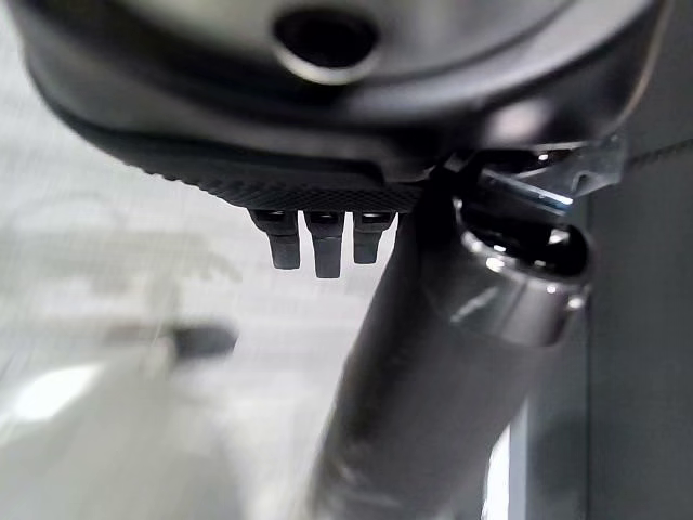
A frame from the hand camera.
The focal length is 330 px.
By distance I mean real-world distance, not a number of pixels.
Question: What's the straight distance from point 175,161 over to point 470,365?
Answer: 65 millimeters.

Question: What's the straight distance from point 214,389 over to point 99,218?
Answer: 327 millimeters.

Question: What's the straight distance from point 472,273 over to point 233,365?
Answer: 607 millimeters.

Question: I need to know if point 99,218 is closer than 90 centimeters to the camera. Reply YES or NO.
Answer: YES.

